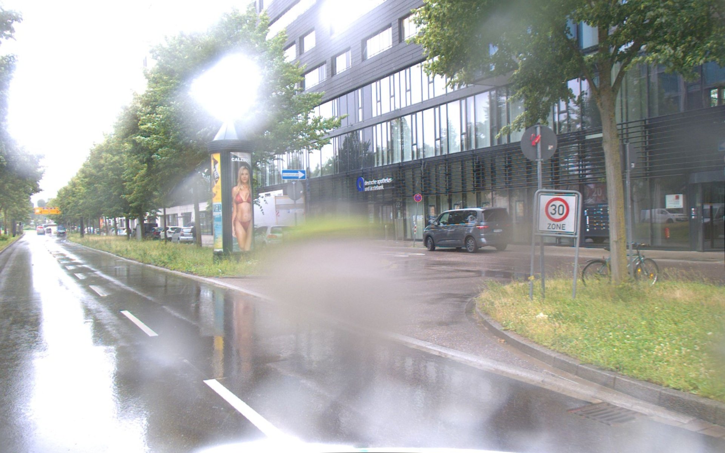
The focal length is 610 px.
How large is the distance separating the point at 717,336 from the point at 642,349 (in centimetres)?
96

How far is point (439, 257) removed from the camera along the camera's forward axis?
83.2ft

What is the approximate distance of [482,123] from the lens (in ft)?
112

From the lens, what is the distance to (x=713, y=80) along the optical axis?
107 ft

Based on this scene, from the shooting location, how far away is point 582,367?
6.11m

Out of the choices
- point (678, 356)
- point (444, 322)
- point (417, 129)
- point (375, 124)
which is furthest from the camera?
point (375, 124)

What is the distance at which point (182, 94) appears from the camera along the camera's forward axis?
83.2 feet

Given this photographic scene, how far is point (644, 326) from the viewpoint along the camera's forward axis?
7.46 m

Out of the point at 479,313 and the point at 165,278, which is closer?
the point at 479,313

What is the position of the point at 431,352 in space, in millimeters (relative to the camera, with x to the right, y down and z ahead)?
(770, 1506, 7445)

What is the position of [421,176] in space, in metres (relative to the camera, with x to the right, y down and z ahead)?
(2.83, -2.37, 32.77)

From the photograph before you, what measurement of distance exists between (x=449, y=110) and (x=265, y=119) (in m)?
14.3

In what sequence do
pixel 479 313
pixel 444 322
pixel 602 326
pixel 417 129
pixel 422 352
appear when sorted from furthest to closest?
pixel 417 129 > pixel 479 313 > pixel 444 322 > pixel 422 352 > pixel 602 326

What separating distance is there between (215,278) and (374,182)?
26209mm

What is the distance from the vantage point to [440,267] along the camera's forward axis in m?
20.6

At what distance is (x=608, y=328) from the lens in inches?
268

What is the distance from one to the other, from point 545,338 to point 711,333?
1.72 meters

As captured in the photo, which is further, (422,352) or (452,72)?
(452,72)

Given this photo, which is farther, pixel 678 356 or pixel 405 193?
pixel 405 193

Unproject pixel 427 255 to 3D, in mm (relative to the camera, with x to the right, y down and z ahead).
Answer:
(2576, 1371, 26749)

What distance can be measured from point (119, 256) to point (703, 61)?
33908mm

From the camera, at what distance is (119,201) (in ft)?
168

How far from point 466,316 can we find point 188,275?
39.7 feet
